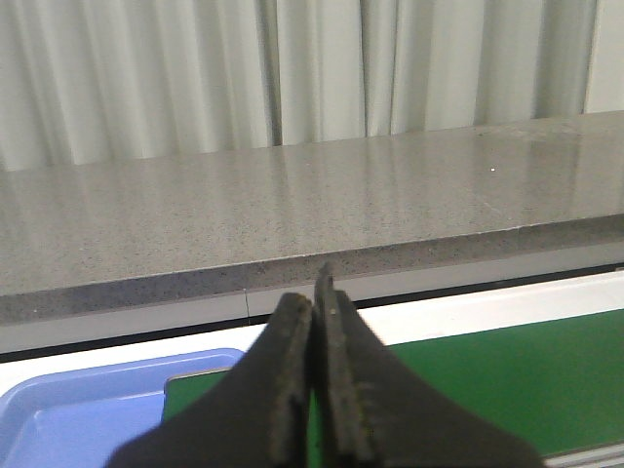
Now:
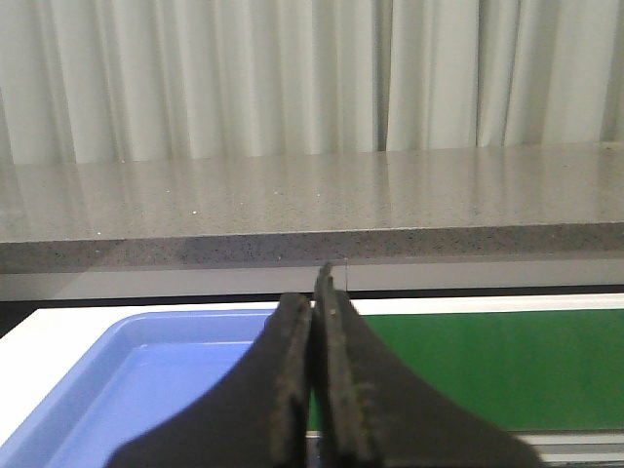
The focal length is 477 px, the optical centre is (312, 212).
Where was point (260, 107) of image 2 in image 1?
[146, 107]
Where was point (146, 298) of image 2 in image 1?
[38, 351]
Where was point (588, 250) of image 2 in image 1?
[460, 258]
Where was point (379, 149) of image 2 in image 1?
[275, 143]
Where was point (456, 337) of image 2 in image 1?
hidden
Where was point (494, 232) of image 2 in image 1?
[380, 251]
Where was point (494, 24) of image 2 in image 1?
[376, 16]
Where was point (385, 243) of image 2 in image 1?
[282, 270]
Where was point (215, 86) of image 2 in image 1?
[93, 85]
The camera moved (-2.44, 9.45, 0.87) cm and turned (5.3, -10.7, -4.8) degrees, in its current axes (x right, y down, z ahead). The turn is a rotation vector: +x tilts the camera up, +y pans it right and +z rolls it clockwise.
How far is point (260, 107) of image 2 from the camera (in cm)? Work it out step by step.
Match in image 1: (146, 107)
Lens distortion: small
Without the rotation = (146, 107) rotated by (-5.3, 10.7, 4.8) degrees = (249, 147)
Parallax in y = 147 − 107 = 40 px
Pixels from centre = 147 − 212 = -65 px
Depth = (focal length × move down − pixels from centre × move ahead) ÷ parallax = (477 × 9.45 − (-65) × 0.87) ÷ 40 = (4507.65 − (-56.55)) ÷ 40 = 4564.2 ÷ 40 = 114.1 cm
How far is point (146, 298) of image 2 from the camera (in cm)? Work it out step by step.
Match in image 1: (38, 351)
Lens distortion: small
Without the rotation = (38, 351) rotated by (-5.3, 10.7, 4.8) degrees = (129, 367)
Parallax in y = 367 − 298 = 69 px
Pixels from centre = 367 − 212 = 155 px
Depth = (focal length × move down − pixels from centre × move ahead) ÷ parallax = (477 × 9.45 − 155 × 0.87) ÷ 69 = (4507.65 − 134.85) ÷ 69 = 4372.8 ÷ 69 = 63.4 cm
